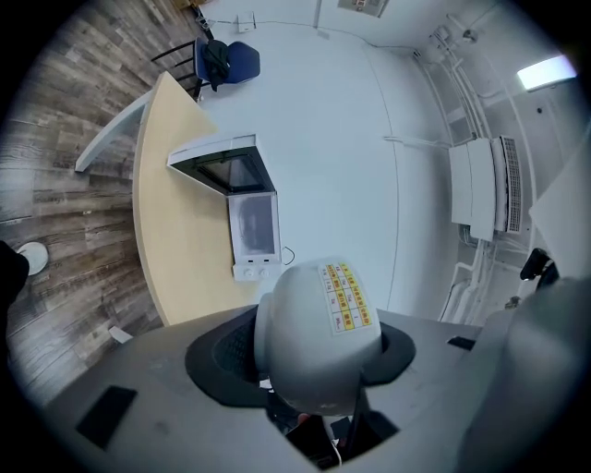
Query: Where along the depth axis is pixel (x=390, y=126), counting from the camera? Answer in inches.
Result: 39.9 in
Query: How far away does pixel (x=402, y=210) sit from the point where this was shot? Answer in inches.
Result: 46.1 in
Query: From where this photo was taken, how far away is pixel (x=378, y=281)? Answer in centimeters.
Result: 128.3 cm
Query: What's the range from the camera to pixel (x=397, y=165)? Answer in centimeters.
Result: 109.3 cm
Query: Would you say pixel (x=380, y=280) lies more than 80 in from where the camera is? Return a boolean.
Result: False
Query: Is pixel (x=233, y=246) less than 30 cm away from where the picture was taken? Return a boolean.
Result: False
